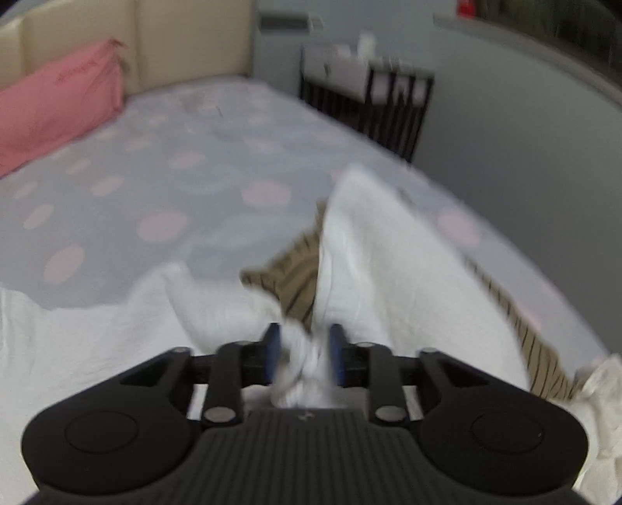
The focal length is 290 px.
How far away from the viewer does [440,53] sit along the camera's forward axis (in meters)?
0.88

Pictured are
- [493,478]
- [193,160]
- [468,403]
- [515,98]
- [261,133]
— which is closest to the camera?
[493,478]

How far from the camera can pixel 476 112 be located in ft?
2.87

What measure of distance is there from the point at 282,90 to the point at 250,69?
0.733 feet

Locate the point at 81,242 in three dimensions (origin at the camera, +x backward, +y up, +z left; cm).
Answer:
(-29.0, 2.5, 29.4)

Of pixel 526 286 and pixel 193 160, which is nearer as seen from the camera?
pixel 526 286

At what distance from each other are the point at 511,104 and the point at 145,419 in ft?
3.92

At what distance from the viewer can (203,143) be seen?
489mm

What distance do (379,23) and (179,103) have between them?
105.4cm

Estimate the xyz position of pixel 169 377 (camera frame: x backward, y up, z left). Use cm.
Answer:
(-6.9, -3.2, 3.8)

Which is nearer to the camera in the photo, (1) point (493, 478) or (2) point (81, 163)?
(1) point (493, 478)

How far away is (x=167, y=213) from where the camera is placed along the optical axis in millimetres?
340

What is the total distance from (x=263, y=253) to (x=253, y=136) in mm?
326

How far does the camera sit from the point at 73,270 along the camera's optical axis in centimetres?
25.9

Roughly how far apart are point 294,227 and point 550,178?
969 millimetres

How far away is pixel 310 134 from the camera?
0.55 meters

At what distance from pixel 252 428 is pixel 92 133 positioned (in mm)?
856

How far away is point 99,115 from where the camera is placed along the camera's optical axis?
580 millimetres

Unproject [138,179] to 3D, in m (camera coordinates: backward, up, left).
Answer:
(-0.398, 0.134, 0.274)

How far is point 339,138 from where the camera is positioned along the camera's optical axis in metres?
0.54

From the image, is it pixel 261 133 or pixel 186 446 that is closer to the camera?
pixel 186 446

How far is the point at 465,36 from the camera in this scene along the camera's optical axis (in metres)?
0.76

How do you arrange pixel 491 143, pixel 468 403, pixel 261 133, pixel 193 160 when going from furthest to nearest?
pixel 491 143
pixel 261 133
pixel 193 160
pixel 468 403
